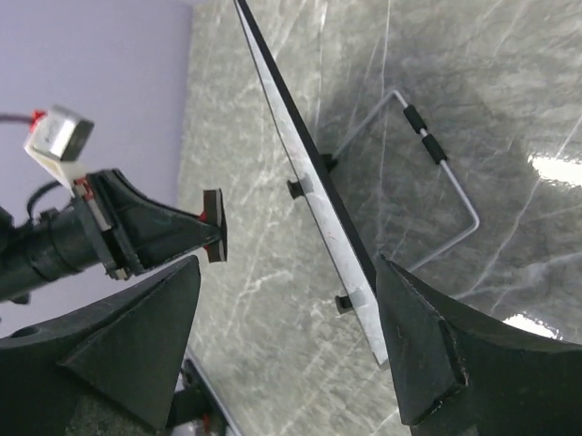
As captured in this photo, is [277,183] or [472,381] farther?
[277,183]

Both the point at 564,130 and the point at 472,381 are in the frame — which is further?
the point at 564,130

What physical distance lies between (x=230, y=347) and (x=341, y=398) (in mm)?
283

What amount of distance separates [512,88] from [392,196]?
13.2 centimetres

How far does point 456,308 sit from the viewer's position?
0.091m

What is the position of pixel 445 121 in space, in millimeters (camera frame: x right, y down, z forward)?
(130, -81, 304)

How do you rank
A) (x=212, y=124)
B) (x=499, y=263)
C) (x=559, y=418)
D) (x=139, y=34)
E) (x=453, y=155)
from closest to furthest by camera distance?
(x=559, y=418) < (x=499, y=263) < (x=453, y=155) < (x=212, y=124) < (x=139, y=34)

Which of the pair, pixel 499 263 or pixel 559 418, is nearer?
pixel 559 418

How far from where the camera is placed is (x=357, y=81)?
38.5 cm

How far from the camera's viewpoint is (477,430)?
66 millimetres

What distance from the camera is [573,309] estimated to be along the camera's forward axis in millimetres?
233

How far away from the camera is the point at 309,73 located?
451 millimetres

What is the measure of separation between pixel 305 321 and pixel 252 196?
209mm

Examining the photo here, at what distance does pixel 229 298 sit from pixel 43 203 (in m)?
0.433

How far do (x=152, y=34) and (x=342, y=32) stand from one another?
521 mm

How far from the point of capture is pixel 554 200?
0.791 feet

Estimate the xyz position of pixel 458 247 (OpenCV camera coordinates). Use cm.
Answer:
(13.8, 2.4, 29.7)

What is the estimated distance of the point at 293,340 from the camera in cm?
48.7

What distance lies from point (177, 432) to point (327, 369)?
2.003 ft

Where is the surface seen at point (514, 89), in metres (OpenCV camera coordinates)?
(0.161, -0.093, 0.260)

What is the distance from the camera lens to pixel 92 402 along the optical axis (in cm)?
7.4

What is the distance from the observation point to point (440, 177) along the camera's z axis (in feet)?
1.015

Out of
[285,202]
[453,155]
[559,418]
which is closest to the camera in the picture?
[559,418]
